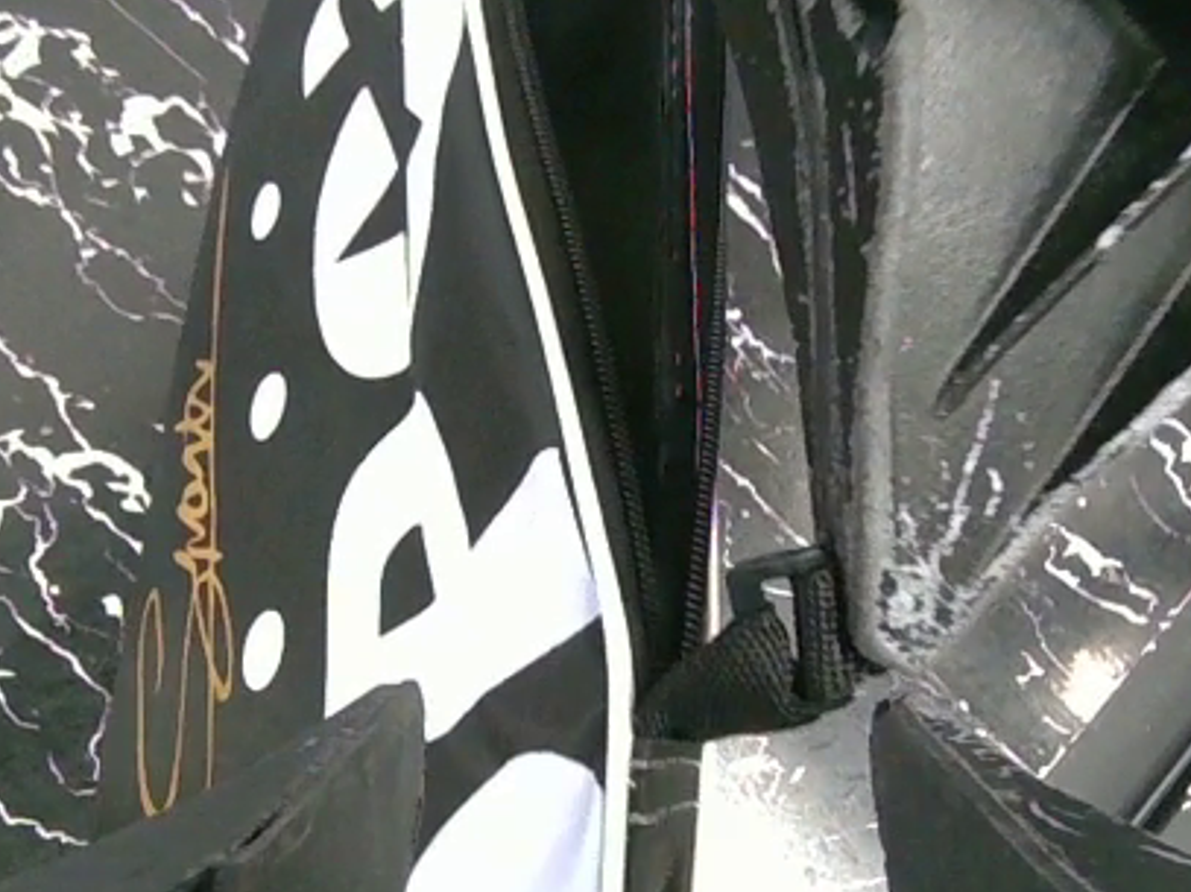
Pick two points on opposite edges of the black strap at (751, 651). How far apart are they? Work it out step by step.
Physical size ≈ 2.5 cm
Opposite edges: (656, 683), (845, 620)
Apparent size = √((845 - 656)² + (683 - 620)²) = 199 px
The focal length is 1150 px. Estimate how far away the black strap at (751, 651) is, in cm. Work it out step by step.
Depth = focal length · physical size / apparent size = 1150 · 2.5 / 199 = 14.4 cm
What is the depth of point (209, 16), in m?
0.409
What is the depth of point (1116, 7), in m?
0.118
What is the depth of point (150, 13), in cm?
40.5
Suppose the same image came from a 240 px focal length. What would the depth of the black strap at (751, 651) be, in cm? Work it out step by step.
Depth = focal length · physical size / apparent size = 240 · 2.5 / 199 = 3.0 cm
